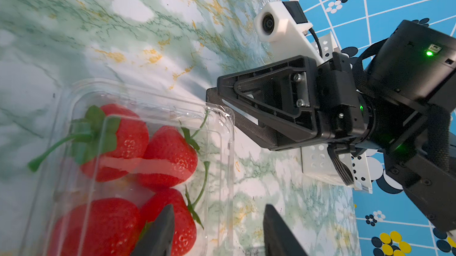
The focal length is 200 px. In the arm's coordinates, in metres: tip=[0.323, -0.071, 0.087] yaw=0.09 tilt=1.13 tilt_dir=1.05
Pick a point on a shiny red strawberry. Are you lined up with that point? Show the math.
Shiny red strawberry: pixel (169, 147)
Where the gripper would land if lowered straight down: (147, 207)
Gap right in the image ≈ 0.005 m
Gap up in the image ≈ 0.035 m
Image right, in the arm's axes = (cos(yaw), sin(yaw)) = (cos(0.09), sin(0.09)) = (0.996, 0.090)
Image up, in the arm's axes = (-sin(yaw), cos(yaw)) = (-0.090, 0.996)
Move = gap right * image right + gap up * image up = 0.005 * (0.996, 0.090) + 0.035 * (-0.090, 0.996) = (0.002, 0.035) m
Goal = tip + move = (0.323, -0.071) + (0.002, 0.035) = (0.325, -0.036) m
Length of the move = sqrt(0.002^2 + 0.035^2) = 0.035 m
Lined up (within 0.02 m)? 0.035 >= 0.02, so no
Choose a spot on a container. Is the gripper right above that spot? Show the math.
Container: pixel (67, 189)
Where the gripper would land if lowered straight down: (147, 207)
Gap right in the image ≈ -0.040 m
Gap up in the image ≈ 0.011 m
Image right, in the arm's axes = (cos(yaw), sin(yaw)) = (cos(0.09), sin(0.09)) = (0.996, 0.090)
Image up, in the arm's axes = (-sin(yaw), cos(yaw)) = (-0.090, 0.996)
Move = gap right * image right + gap up * image up = -0.040 * (0.996, 0.090) + 0.011 * (-0.090, 0.996) = (-0.041, 0.007) m
Goal = tip + move = (0.323, -0.071) + (-0.041, 0.007) = (0.282, -0.064) m
Length of the move = sqrt((-0.041)^2 + 0.007^2) = 0.042 m
Lined up (within 0.02 m)? 0.042 >= 0.02, so no
